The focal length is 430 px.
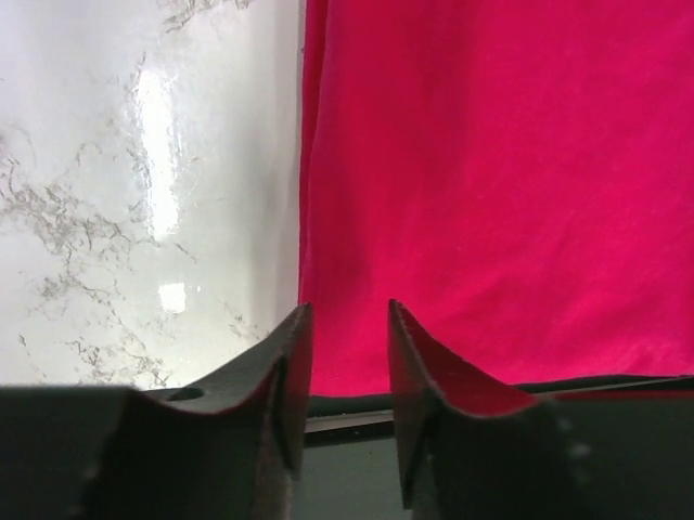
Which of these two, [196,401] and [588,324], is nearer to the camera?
[196,401]

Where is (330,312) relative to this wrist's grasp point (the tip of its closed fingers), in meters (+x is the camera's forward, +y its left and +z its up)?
(0.024, 0.008, -0.002)

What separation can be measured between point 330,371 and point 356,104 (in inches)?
4.24

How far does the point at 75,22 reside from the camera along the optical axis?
0.432 ft

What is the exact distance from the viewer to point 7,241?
0.149m

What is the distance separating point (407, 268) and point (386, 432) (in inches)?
3.75

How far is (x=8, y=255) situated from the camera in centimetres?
15.0

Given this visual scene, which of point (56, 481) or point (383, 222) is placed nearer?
point (56, 481)

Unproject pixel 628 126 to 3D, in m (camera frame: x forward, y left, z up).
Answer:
(0.179, -0.117, 0.058)

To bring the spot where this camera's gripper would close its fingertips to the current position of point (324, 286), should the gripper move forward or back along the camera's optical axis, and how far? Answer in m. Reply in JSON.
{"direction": "forward", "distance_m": 0.021}

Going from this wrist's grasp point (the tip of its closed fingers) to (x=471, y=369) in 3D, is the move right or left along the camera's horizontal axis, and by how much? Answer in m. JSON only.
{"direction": "right", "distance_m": 0.027}

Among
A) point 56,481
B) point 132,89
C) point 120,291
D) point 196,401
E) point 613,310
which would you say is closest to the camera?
point 56,481

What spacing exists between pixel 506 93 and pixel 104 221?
158 millimetres

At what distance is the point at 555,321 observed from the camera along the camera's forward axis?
7.84 inches

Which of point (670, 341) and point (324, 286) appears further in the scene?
point (670, 341)

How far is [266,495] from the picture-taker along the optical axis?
0.073m

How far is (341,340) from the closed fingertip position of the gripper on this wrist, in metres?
0.032

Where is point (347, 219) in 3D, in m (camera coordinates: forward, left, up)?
(0.165, 0.002, 0.016)

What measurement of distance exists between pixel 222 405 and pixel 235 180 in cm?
10.9

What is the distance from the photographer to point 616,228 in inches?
7.60

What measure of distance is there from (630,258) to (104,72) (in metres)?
0.228

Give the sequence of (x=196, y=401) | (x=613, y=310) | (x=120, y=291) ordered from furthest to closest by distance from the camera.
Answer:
(x=613, y=310)
(x=120, y=291)
(x=196, y=401)

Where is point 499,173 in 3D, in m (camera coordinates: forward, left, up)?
(0.173, -0.060, 0.036)

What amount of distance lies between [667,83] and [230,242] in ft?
0.627

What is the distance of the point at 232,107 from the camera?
150 mm

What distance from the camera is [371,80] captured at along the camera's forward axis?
0.492 ft

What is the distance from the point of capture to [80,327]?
0.543ft
